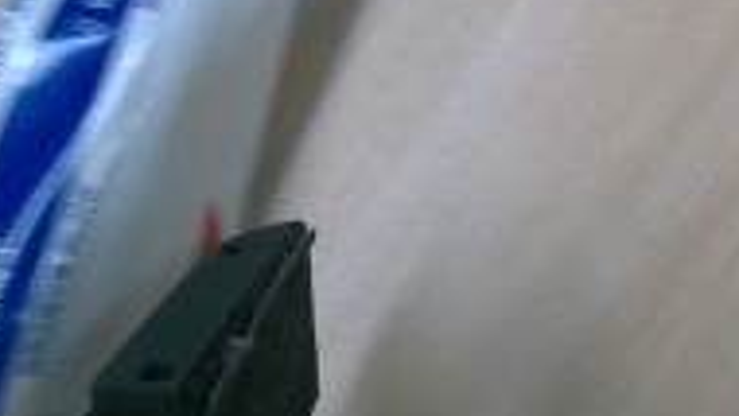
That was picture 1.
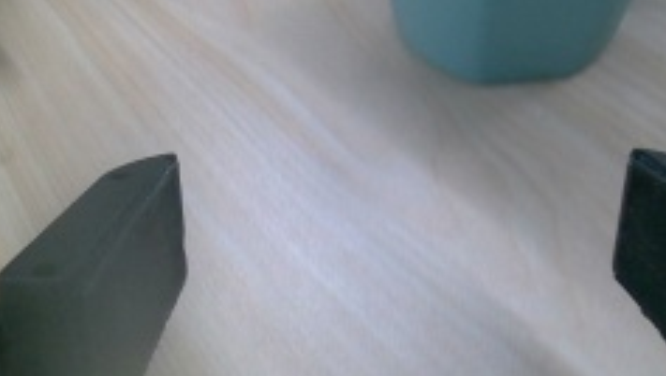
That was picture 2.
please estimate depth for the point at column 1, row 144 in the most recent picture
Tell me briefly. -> Approximately 19.5 centimeters.
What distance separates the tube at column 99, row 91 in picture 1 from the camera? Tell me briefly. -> Looks like 12.5 centimeters.
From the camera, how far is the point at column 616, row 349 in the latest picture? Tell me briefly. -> 13.7 centimeters.
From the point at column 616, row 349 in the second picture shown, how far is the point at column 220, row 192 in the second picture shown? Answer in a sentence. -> They're about 10.8 centimeters apart.
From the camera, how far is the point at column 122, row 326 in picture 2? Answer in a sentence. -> The point at column 122, row 326 in picture 2 sits about 7.7 centimeters away.
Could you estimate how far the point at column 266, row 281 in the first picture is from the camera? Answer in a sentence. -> The camera is 8.8 centimeters from the point at column 266, row 281 in the first picture.
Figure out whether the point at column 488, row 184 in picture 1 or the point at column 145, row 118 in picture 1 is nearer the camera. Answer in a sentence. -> The point at column 145, row 118 in picture 1 is nearer the lens.
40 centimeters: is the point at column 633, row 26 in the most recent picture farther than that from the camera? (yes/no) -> No.
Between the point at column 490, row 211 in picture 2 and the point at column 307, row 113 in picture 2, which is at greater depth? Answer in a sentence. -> That would be the point at column 307, row 113 in picture 2.
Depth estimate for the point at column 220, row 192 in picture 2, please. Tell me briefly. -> 17.4 centimeters, roughly.
